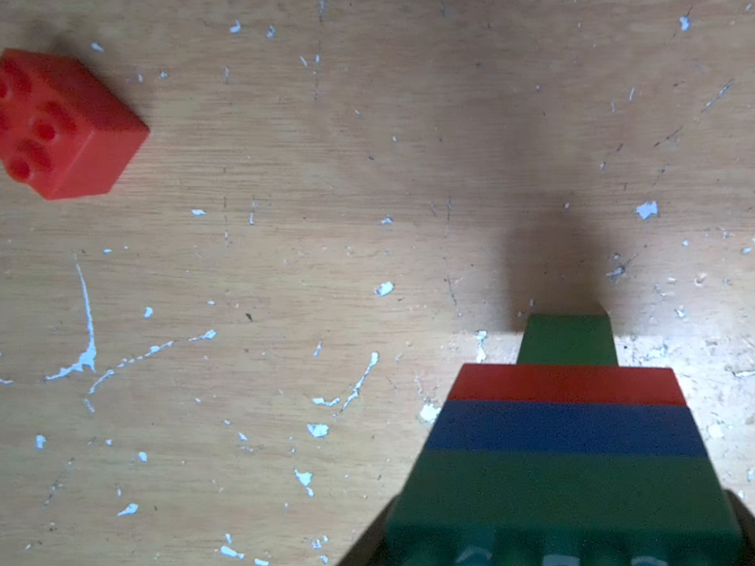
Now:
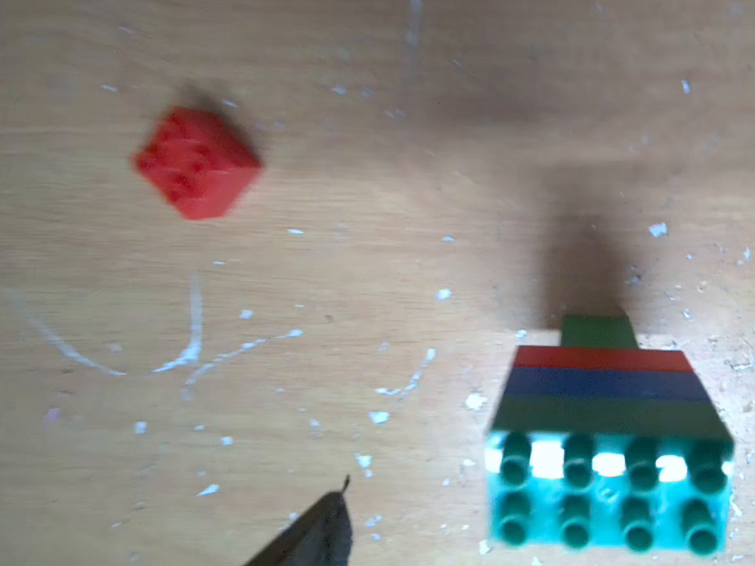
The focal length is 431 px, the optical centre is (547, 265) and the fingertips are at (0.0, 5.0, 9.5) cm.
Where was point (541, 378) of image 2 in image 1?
[482, 419]
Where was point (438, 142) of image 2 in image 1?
[368, 99]
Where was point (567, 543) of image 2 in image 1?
out of view
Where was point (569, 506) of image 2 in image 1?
out of view
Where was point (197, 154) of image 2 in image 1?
[46, 114]
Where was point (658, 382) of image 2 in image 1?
[639, 422]
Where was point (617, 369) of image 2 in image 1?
[586, 402]
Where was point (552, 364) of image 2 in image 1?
[500, 395]
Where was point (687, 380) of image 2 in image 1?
[677, 418]
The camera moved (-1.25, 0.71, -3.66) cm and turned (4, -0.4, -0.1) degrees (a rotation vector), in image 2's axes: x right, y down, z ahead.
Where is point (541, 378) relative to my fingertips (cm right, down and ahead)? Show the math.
Same point in image 1: (482, 419)
Lens distortion: small
Without the rotation = (482, 419) rotated by (-4, 0.4, 0.1) degrees = (483, 454)
Parallax in y = 454 − 378 = 76 px
Pixels from centre = 454 − 265 = 189 px
Depth = (focal length × move down − pixels from centre × move ahead) ÷ parallax = (431 × 0.71 − 189 × (-3.66)) ÷ 76 = (306.01 − (-691.74)) ÷ 76 = 997.75 ÷ 76 = 13.1 cm
Right of the camera ≈ -0.2 cm
Down from the camera ≈ 3.2 cm
Offset = (right, down, depth) − fingertips = (-0.2, 3.2, 13.1) − (0.0, 5.0, 9.5) = (-0.2, -1.8, 3.6) cm
Between the fingers? no
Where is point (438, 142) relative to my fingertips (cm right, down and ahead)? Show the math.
Same point in image 1: (368, 99)
Lens distortion: small
Without the rotation = (368, 99) rotated by (-4, 0.4, 0.1) degrees = (376, 133)
Parallax in x = 376 − 438 = -62 px
Pixels from centre = 376 − 547 = -171 px
Depth = (focal length × move right − pixels from centre × move ahead) ÷ parallax = (431 × (-1.25) − (-171) × (-3.66)) ÷ (-62) = (-538.75 − 625.86) ÷ (-62) = -1164.61 ÷ (-62) = 18.8 cm
Right of the camera ≈ -4.7 cm
Down from the camera ≈ -5.0 cm
Offset = (right, down, depth) − fingertips = (-4.7, -5.0, 18.8) − (0.0, 5.0, 9.5) = (-4.7, -10.0, 9.3) cm
Between the fingers? no
